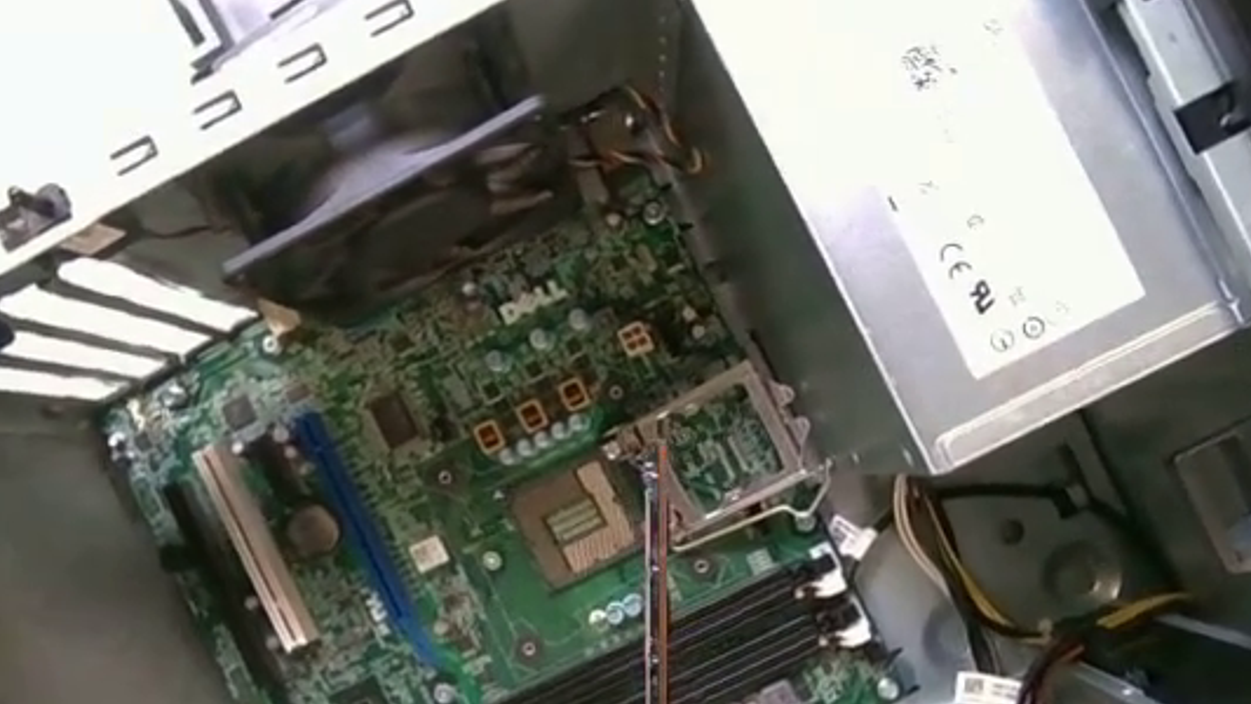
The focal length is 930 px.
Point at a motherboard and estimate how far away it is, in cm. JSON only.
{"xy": [390, 505], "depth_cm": 36.8}
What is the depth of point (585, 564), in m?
0.36
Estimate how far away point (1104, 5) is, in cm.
20.3
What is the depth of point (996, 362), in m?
0.21
